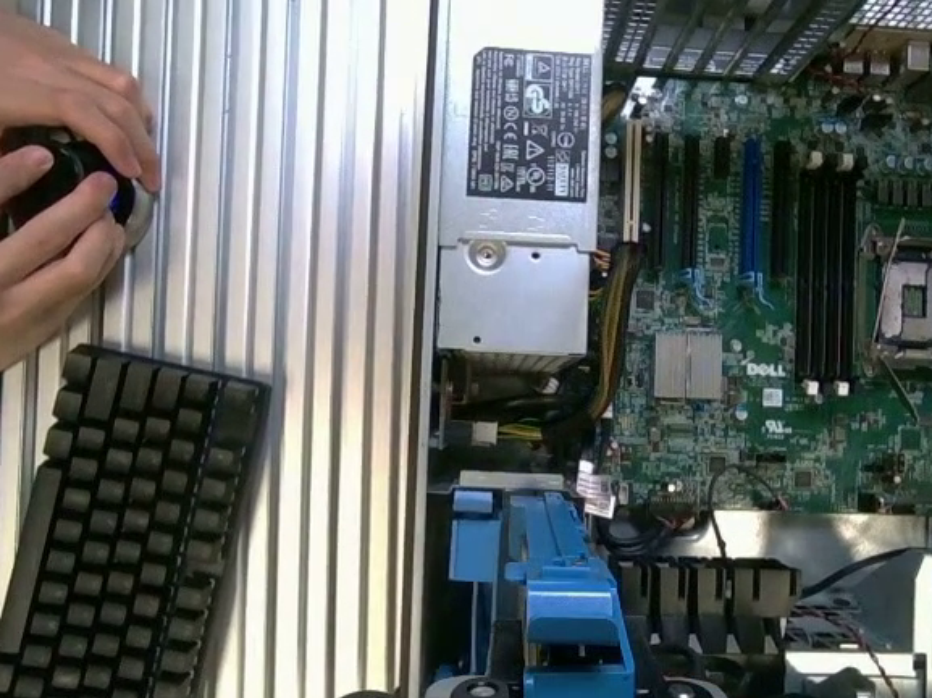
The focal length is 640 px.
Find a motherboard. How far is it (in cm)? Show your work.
Pixel: (831, 323)
Endpoints: (816, 73), (816, 511)
Span in the image = 511 - 73 = 438 px
Physical span ≈ 28.8 cm
Depth = focal length · physical span / span in the image = 640 · 28.8 / 438 = 42.1 cm
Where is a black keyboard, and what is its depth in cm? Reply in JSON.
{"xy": [138, 500], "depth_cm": 38.0}
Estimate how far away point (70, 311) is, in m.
0.38
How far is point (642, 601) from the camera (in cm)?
33.1
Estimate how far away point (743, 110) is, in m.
0.41
